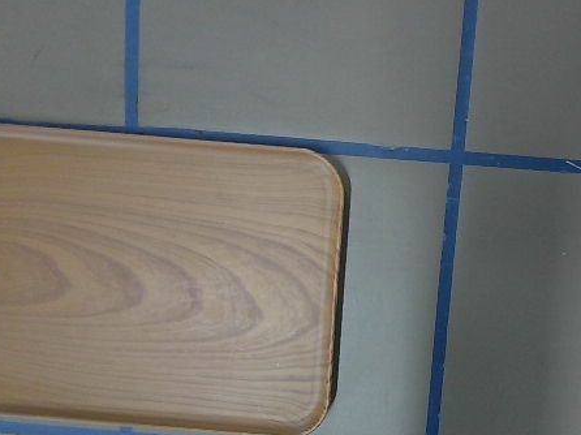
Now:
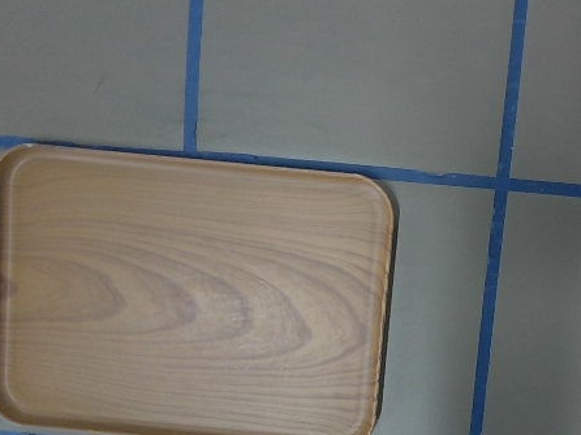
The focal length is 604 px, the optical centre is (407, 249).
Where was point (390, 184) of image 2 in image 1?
[339, 158]
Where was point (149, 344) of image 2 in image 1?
[95, 327]
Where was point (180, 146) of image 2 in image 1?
[121, 121]
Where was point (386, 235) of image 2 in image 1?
[337, 211]
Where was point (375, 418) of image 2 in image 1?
[329, 400]
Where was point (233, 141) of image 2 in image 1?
[176, 115]
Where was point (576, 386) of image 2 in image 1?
[536, 365]
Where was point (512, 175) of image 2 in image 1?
[467, 147]
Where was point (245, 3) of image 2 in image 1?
out of view
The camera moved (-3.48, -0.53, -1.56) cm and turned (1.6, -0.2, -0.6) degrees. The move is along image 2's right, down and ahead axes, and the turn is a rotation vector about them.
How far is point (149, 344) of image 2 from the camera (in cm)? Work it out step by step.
Same point in image 1: (95, 327)
Lens distortion: small
Without the rotation = (95, 327) rotated by (-1.6, 0.2, 0.6) degrees = (96, 341)
Shift in x = 96 - 149 = -53 px
Pixels from centre = 96 - 407 = -311 px
Depth = (focal length * move right - pixels from centre * move ahead) / shift = (604 * (-3.48) - (-311) * (-1.56)) / (-53) = (-2101.92 - 485.16) / (-53) = -2587.08 / (-53) = 48.8 cm
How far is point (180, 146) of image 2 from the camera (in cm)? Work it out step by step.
Same point in image 1: (121, 121)
Lens distortion: small
Without the rotation = (121, 121) rotated by (-1.6, 0.2, 0.6) degrees = (126, 136)
Shift in x = 126 - 180 = -54 px
Pixels from centre = 126 - 407 = -281 px
Depth = (focal length * move right - pixels from centre * move ahead) / shift = (604 * (-3.48) - (-281) * (-1.56)) / (-54) = (-2101.92 - 438.36) / (-54) = -2540.28 / (-54) = 47.0 cm
